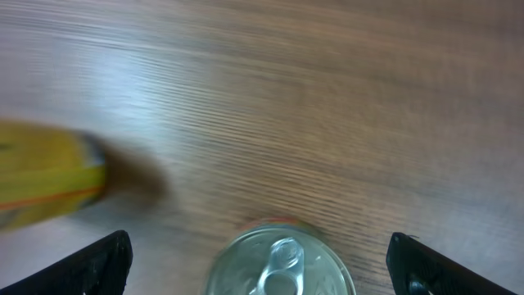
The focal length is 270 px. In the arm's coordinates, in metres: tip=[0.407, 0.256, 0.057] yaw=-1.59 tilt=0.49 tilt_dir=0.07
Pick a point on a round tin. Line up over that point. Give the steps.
Round tin: pixel (277, 261)
Where the gripper would land: (265, 209)
Error right in the picture ≈ 0.006 m
Error up in the picture ≈ -0.019 m
Picture right, in the arm's axes = (cos(yaw), sin(yaw)) = (cos(-1.59), sin(-1.59)) = (-0.019, -1.000)
Picture up, in the arm's axes = (-sin(yaw), cos(yaw)) = (1.000, -0.019)
Move = error right × picture right + error up × picture up = 0.006 × (-0.019, -1.000) + (-0.019) × (1.000, -0.019) = (-0.019, -0.006) m
Goal = tip + move = (0.407, 0.256) + (-0.019, -0.006) = (0.388, 0.250) m
Length of the move = √((-0.019)² + (-0.006)²) = 0.01992 m
Lined up before the move (within 0.02 m)? 0.01992 < 0.02, so yes
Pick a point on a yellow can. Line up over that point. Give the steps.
Yellow can: pixel (51, 158)
Where the gripper would land: (265, 209)
Error right in the picture ≈ -0.110 m
Error up in the picture ≈ 0.030 m
Picture right, in the arm's axes = (cos(yaw), sin(yaw)) = (cos(-1.59), sin(-1.59)) = (-0.019, -1.000)
Picture up, in the arm's axes = (-sin(yaw), cos(yaw)) = (1.000, -0.019)
Move = error right × picture right + error up × picture up = -0.110 × (-0.019, -1.000) + 0.030 × (1.000, -0.019) = (0.032, 0.109) m
Goal = tip + move = (0.407, 0.256) + (0.032, 0.109) = (0.439, 0.365) m
Length of the move = √(0.032² + 0.109²) = 0.114 m
Lined up before the move (within 0.02 m)? 0.114 ≥ 0.02, so no
